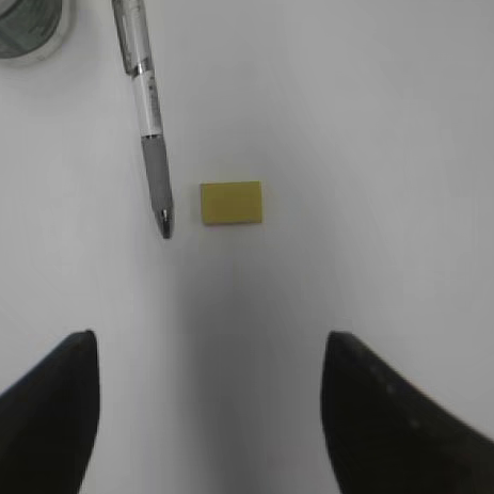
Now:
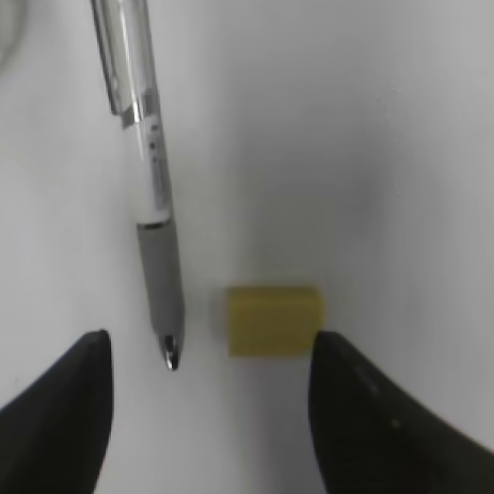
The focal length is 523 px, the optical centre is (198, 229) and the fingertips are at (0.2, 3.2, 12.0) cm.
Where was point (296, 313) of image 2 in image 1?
[246, 192]
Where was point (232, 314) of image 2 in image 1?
[205, 198]
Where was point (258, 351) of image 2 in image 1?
[224, 219]
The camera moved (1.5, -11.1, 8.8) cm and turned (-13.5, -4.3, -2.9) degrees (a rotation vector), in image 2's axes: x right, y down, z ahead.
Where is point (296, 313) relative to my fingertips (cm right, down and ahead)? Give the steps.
Match in image 1: (246, 192)
Lens distortion: small
With the camera's turn undone = (246, 192) rotated by (13.5, 4.3, 2.9) degrees = (294, 66)
Disparity in y = 66 - 313 = -247 px
Pixels from centre = 66 - 229 = -163 px
Depth = (focal length · move down - pixels from centre · move ahead) / disparity = (523 · (-11.1) - (-163) · 8.8) / (-247) = (-5805.3 - (-1434.4)) / (-247) = -4370.9 / (-247) = 17.7 cm
Right of the camera = (x - centre x) · depth / focal length = (296 - 198) · 17.7 / 523 = 3.3 cm
Down from the camera = (y - centre y) · depth / focal length = (313 - 229) · 17.7 / 523 = 2.8 cm
Offset = (right, down, depth) - fingertips = (3.3, 2.8, 17.7) - (0.2, 3.2, 12.0) = (3.1, -0.4, 5.7) cm
Is that point where the fingertips would close? no
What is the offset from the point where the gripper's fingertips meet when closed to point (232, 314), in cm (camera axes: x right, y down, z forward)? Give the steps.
Match in image 1: (205, 198)
Lens distortion: small
With the camera's turn undone = (205, 198) rotated by (13.5, 4.3, 2.9) degrees = (251, 71)
Disparity in y = 71 - 314 = -243 px
Pixels from centre = 71 - 229 = -158 px
Depth = (focal length · move down - pixels from centre · move ahead) / disparity = (523 · (-11.1) - (-158) · 8.8) / (-243) = (-5805.3 - (-1390.4)) / (-243) = -4414.9 / (-243) = 18.2 cm
Right of the camera = (x - centre x) · depth / focal length = (232 - 198) · 18.2 / 523 = 1.2 cm
Down from the camera = (y - centre y) · depth / focal length = (314 - 229) · 18.2 / 523 = 3.0 cm
Offset = (right, down, depth) - fingertips = (1.2, 3.0, 18.2) - (0.2, 3.2, 12.0) = (1.0, -0.2, 6.2) cm
Is that point where the fingertips would close? no
